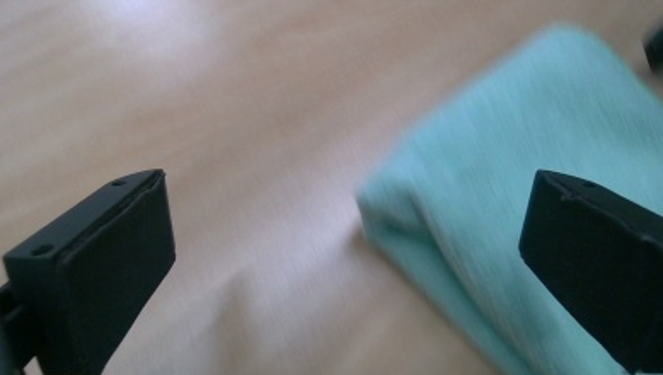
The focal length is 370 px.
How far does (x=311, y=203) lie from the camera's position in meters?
0.15

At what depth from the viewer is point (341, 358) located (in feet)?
0.40

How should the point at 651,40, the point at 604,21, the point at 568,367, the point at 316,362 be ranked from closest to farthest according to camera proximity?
the point at 568,367 < the point at 316,362 < the point at 651,40 < the point at 604,21

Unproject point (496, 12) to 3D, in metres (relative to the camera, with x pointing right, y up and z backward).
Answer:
(0.088, 0.093, -0.199)

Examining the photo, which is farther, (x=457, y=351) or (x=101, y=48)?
(x=101, y=48)

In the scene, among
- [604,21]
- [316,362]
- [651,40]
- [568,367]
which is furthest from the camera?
[604,21]

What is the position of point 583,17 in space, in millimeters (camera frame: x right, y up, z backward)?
(134, 90, -199)

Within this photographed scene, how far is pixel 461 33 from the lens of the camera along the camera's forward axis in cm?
19.1

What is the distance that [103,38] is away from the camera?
185mm

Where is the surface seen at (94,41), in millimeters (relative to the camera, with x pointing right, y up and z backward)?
(-120, 74, -183)

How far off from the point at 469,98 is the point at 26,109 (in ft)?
0.63

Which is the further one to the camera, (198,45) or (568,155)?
(198,45)

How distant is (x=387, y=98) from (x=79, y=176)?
13.6 centimetres

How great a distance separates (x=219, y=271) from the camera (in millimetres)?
133

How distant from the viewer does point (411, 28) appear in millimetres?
191

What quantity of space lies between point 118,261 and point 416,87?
0.477 feet

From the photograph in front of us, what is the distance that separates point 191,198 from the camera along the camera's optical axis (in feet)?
0.48

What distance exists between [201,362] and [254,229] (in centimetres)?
4.8

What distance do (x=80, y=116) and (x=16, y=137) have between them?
2.7cm

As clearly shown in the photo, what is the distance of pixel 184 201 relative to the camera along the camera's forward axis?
14.5 cm

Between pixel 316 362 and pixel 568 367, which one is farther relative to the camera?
pixel 316 362

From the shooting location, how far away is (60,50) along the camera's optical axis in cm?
18.1

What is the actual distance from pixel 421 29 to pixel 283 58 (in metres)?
0.07
